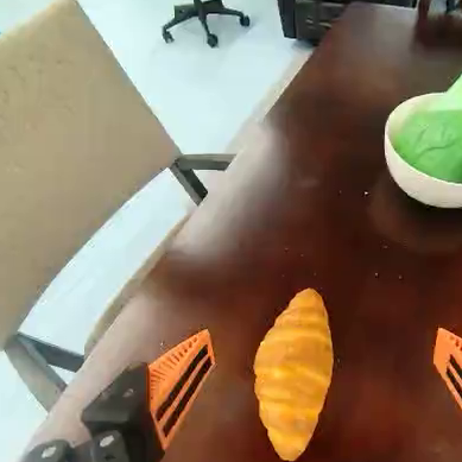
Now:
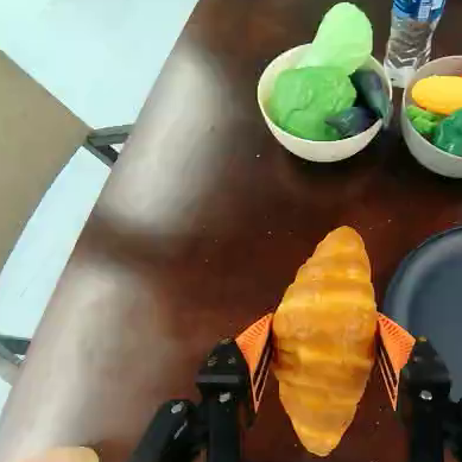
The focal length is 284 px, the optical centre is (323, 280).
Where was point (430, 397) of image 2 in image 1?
on the gripper
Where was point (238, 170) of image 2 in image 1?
[343, 204]
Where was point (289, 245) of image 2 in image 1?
[398, 291]
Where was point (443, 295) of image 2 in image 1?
out of view
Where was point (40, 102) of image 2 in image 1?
[145, 120]
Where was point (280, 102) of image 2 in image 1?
[413, 140]
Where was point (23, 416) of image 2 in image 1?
hidden
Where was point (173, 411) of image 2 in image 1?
on the gripper
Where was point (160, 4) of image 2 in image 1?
[248, 67]
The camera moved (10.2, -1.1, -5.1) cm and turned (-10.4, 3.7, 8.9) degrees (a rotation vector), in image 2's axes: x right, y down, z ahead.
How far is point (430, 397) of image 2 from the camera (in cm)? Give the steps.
Same point in image 1: it moves with the camera, so can't triangulate
Depth by eye ≈ 12.2 cm
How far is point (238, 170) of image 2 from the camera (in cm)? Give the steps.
Same point in image 1: (343, 204)
Lens distortion: small
Corrected for the turn = (343, 204) rotated by (10.4, -3.7, -8.9) degrees = (308, 145)
Parallax in x = 308 - 238 = 70 px
Pixels from centre = 308 - 323 = -15 px
Depth = (focal length · move right - pixels from centre · move ahead) / parallax = (284 · 10.2 - (-15) · (-5.1)) / 70 = (2896.8 - 76.5) / 70 = 2820.3 / 70 = 40.3 cm
